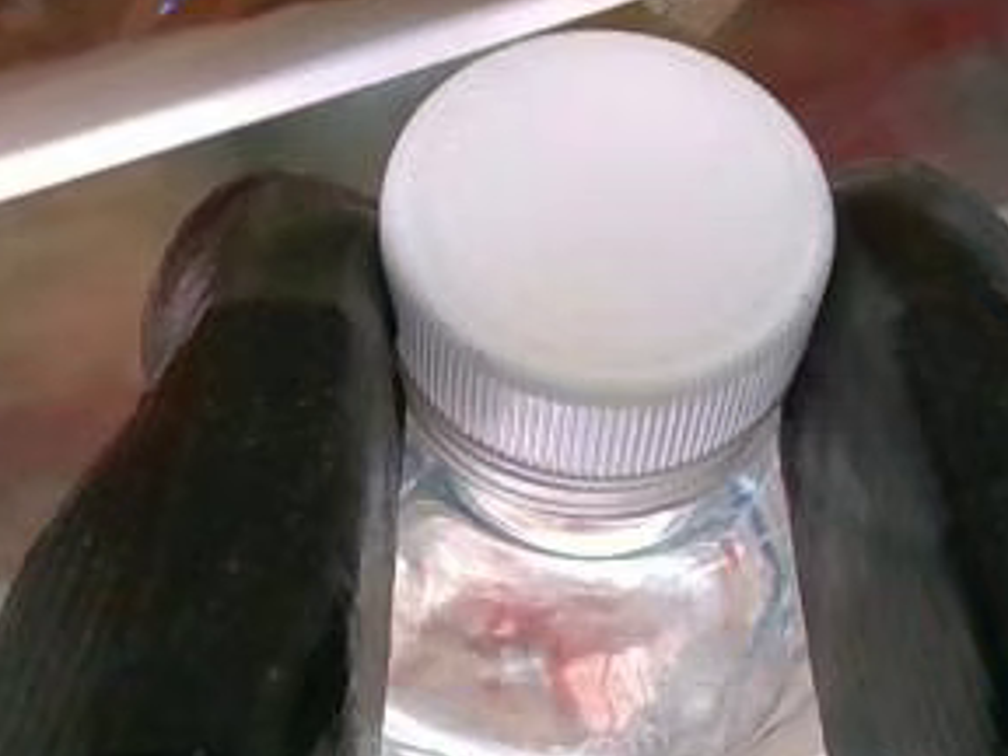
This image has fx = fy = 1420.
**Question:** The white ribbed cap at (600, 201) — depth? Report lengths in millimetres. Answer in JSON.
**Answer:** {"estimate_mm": 90}

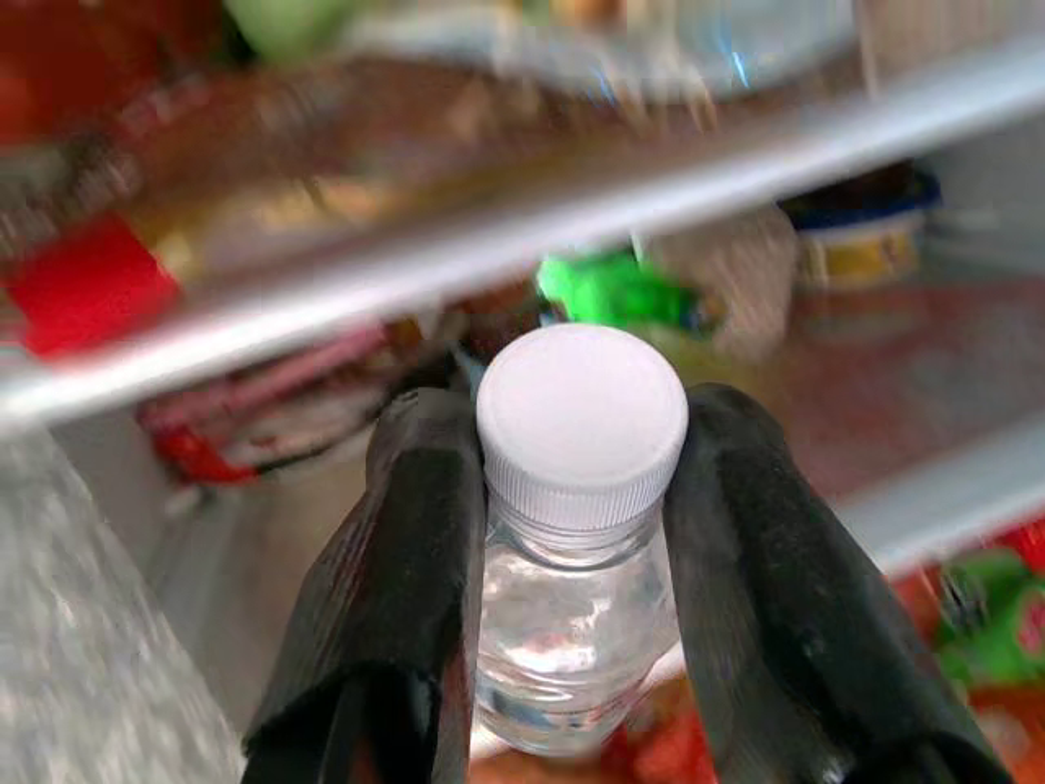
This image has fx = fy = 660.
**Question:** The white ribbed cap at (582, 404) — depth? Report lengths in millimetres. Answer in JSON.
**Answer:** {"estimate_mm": 87}

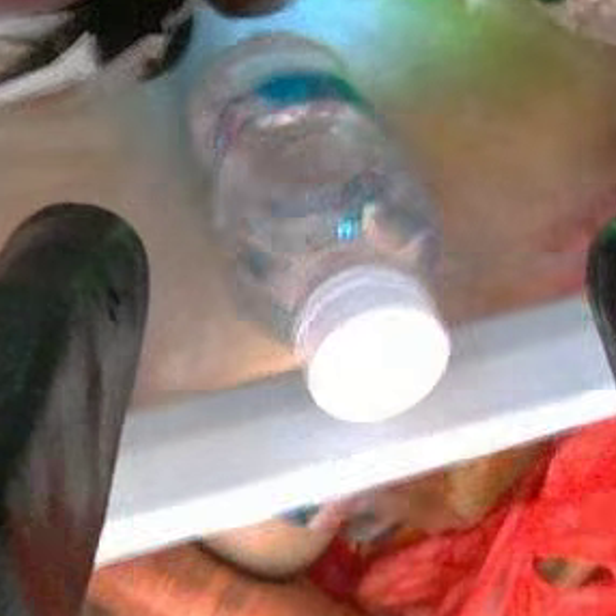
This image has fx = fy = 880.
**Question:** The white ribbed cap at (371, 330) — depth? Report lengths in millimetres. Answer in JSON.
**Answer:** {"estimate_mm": 181}

